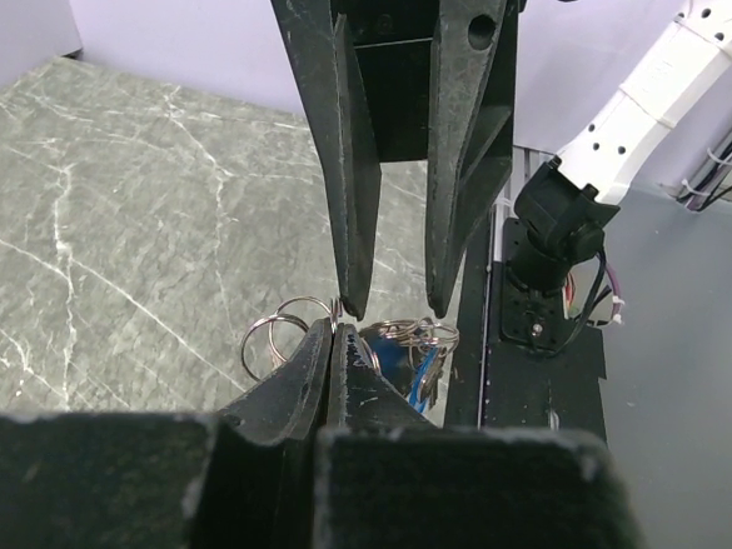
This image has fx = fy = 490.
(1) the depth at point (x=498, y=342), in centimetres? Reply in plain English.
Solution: Maybe 51.5 cm.
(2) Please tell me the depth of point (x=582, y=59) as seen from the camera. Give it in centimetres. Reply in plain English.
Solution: 67.2 cm or so.
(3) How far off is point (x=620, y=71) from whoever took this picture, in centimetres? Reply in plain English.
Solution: It's about 67.3 cm away.
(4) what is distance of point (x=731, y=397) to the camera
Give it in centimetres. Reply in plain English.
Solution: 50.9 cm or so.
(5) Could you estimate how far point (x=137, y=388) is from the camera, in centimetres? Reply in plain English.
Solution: Roughly 42.5 cm from the viewpoint.
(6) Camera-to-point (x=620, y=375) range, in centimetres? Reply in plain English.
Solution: The camera is 50.6 cm from point (x=620, y=375).
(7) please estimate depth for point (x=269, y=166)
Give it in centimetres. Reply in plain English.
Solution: 66.3 cm or so.
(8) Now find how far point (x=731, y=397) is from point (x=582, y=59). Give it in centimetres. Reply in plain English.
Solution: Somewhere around 46.0 cm.
